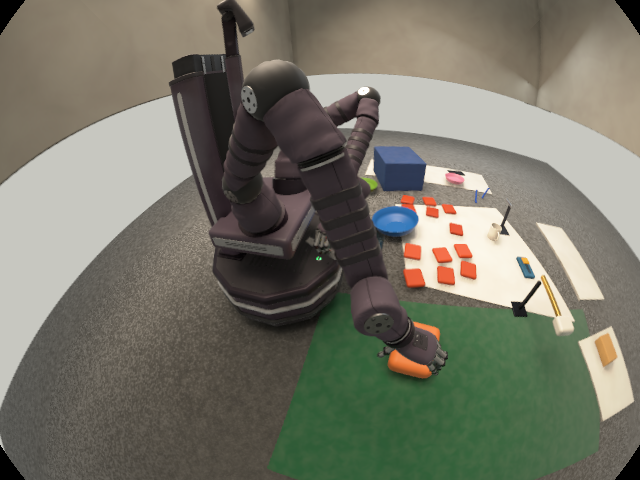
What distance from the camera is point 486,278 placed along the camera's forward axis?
102.5cm

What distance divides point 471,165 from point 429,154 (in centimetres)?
57.9

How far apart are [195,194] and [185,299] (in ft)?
4.689

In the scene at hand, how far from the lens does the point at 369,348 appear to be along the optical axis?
837 millimetres

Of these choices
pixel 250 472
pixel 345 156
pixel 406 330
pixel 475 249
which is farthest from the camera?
pixel 475 249

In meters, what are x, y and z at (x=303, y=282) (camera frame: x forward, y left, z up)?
(0.815, 0.059, -0.153)

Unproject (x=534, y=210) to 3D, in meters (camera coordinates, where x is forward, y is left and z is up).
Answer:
(1.532, -2.100, 0.289)

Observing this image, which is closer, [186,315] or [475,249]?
[186,315]

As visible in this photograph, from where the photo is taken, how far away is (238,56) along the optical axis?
1.699 feet

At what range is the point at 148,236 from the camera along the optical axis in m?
1.594

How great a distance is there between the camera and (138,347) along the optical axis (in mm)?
823

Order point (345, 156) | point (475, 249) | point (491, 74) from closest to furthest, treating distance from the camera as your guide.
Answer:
point (345, 156), point (475, 249), point (491, 74)

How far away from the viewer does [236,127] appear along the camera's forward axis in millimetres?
339

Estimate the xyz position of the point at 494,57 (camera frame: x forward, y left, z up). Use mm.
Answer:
(1535, -2096, 2192)

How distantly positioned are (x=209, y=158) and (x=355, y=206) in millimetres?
588

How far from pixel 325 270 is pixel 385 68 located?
261.4 cm

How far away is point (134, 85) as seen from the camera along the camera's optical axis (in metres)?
0.682

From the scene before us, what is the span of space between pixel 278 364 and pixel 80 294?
1.770 meters

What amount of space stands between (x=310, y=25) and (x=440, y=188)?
248.0 centimetres

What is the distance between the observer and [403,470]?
439 millimetres

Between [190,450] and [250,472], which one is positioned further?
[190,450]

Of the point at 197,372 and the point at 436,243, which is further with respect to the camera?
the point at 436,243

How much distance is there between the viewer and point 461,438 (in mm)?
479
